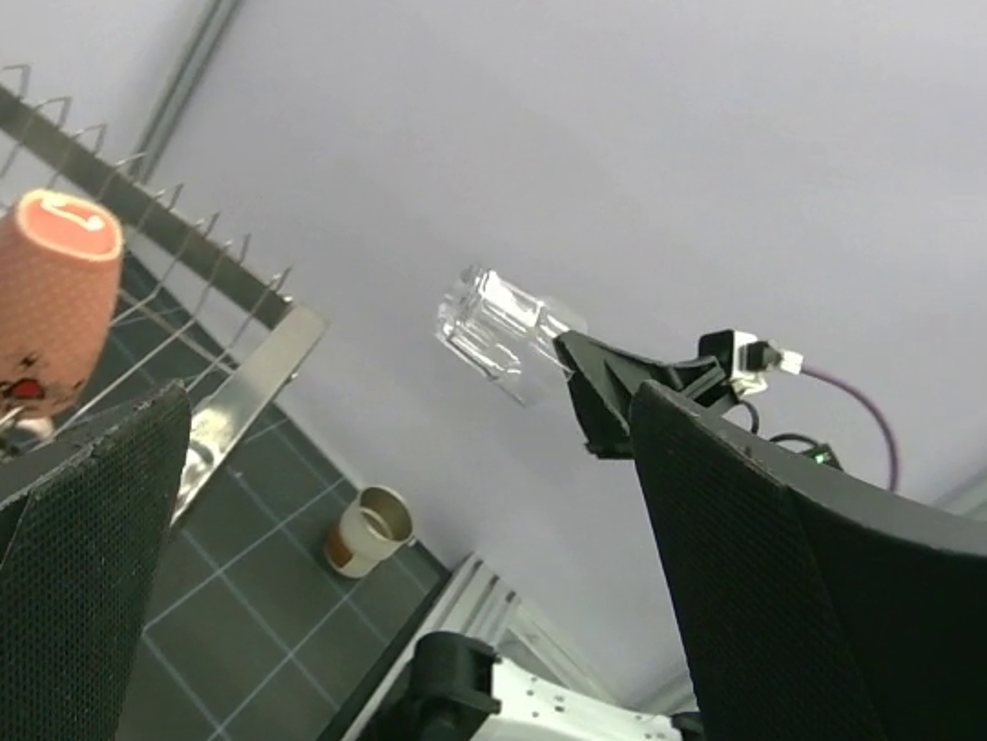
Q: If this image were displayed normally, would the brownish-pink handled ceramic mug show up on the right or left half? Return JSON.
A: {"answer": "left"}
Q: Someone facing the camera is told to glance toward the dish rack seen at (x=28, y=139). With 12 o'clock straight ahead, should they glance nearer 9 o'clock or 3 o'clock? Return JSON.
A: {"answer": "3 o'clock"}
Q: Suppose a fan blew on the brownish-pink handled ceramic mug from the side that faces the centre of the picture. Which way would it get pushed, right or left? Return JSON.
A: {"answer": "left"}
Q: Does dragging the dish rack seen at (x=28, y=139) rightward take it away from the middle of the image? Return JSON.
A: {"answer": "no"}
